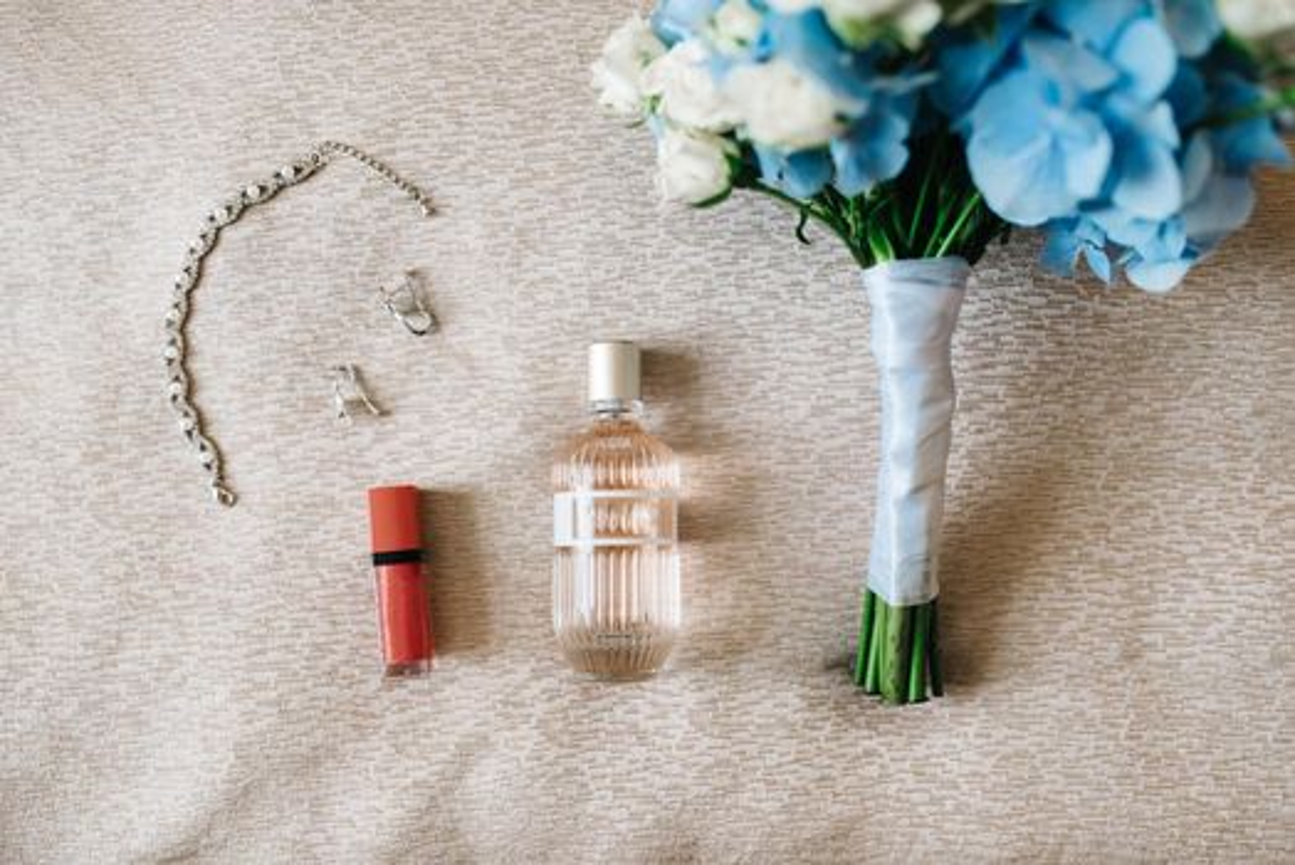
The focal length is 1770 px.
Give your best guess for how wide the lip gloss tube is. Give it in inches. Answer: 0.9 inches
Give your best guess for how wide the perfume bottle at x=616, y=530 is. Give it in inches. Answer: 2.1 inches
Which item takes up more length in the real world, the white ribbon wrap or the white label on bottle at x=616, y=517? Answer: the white ribbon wrap
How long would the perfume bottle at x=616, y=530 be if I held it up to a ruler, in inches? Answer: 5.8 inches
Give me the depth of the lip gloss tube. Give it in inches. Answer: 30.6 inches
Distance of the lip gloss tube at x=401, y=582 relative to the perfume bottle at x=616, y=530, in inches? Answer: 3.8 inches
